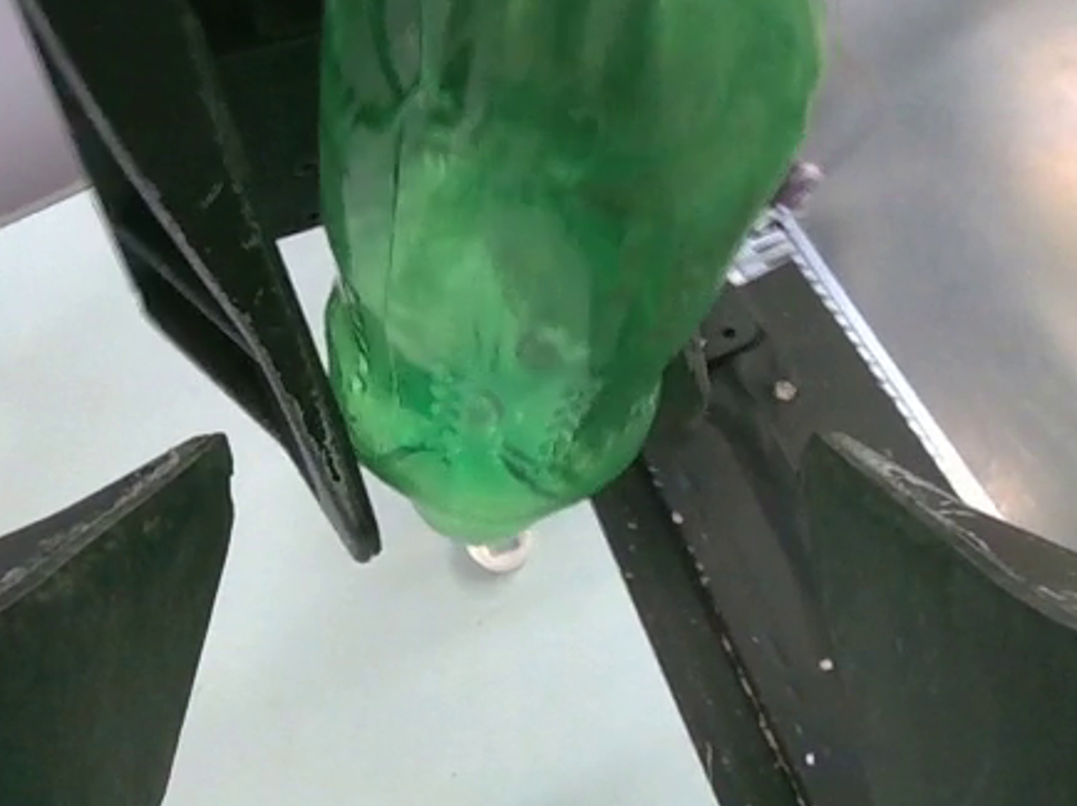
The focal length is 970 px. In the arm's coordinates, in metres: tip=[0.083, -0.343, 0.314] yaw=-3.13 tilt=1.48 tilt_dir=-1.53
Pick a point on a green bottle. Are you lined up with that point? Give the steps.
Green bottle: pixel (572, 70)
Spot straight below the gripper: (514, 454)
Error right in the picture ≈ 0.023 m
Error up in the picture ≈ 0.007 m
Picture right, in the arm's axes = (cos(yaw), sin(yaw)) = (cos(-3.13), sin(-3.13)) = (-1.000, -0.012)
Picture up, in the arm's axes = (-sin(yaw), cos(yaw)) = (0.012, -1.000)
Move = error right · picture right + error up · picture up = 0.023 · (-1.000, -0.012) + 0.007 · (0.012, -1.000) = (-0.023, -0.007) m
New position = tip + move = (0.083, -0.343) + (-0.023, -0.007) = (0.060, -0.350) m
Distance to move = √((-0.023)² + (-0.007)²) = 0.024 m
Lined up (within 0.02 m)? 0.024 ≥ 0.02, so no
